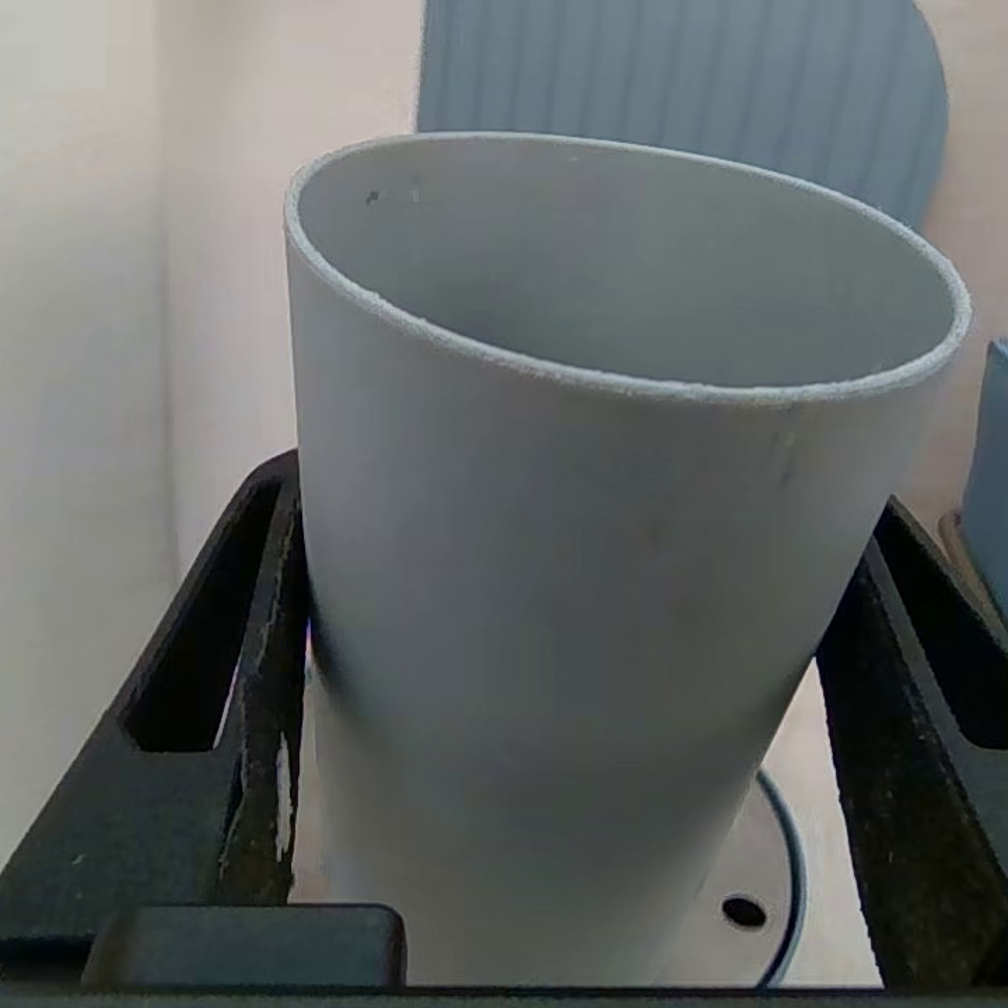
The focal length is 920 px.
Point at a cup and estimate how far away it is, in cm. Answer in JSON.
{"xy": [629, 333], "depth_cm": 13.4}
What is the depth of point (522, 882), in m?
0.105
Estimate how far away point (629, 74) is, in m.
1.004
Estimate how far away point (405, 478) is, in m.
0.080
